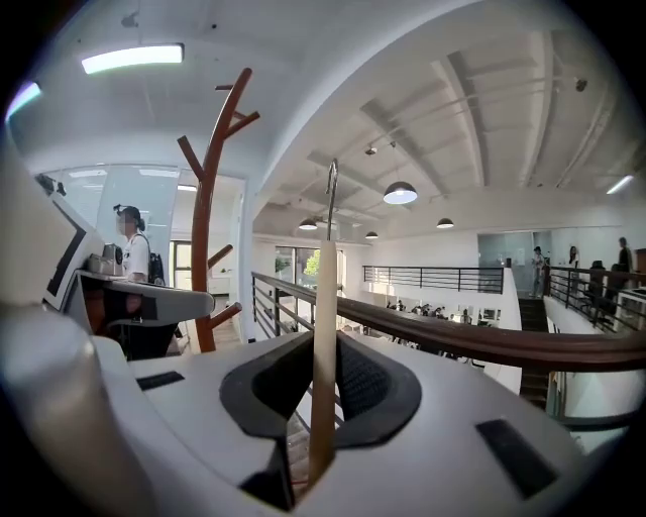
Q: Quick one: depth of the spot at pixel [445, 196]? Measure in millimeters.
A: 4342 millimeters
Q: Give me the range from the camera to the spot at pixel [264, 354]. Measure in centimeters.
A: 6.9 centimeters
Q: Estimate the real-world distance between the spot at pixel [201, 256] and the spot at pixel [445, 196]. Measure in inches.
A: 252.8 inches
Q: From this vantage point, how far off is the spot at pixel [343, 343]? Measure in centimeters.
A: 9.3 centimeters
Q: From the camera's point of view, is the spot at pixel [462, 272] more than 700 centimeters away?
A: no
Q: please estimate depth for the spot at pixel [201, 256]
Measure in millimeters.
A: 242 millimeters
